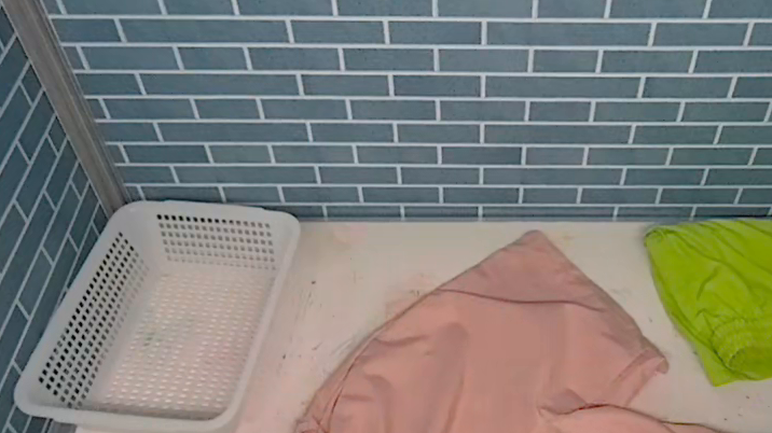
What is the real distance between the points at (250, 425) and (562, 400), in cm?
40.1
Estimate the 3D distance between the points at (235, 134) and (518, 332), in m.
0.508
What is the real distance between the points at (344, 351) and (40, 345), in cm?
37.1
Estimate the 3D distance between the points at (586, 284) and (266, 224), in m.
0.469
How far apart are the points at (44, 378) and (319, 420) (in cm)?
33.3
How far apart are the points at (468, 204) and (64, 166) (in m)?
0.589
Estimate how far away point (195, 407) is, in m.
1.039
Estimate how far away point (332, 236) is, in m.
1.250
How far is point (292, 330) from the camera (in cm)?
111.7
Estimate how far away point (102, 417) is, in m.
0.908
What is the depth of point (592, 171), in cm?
121.0
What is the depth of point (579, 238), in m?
1.245
